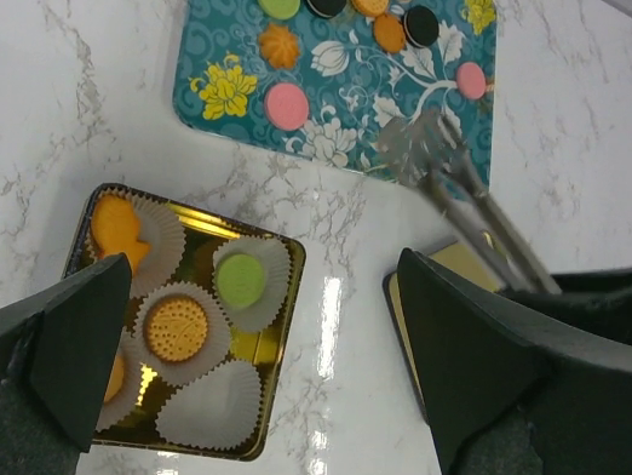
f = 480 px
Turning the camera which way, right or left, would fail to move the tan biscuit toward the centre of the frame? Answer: right
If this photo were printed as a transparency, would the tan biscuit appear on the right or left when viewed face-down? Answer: right
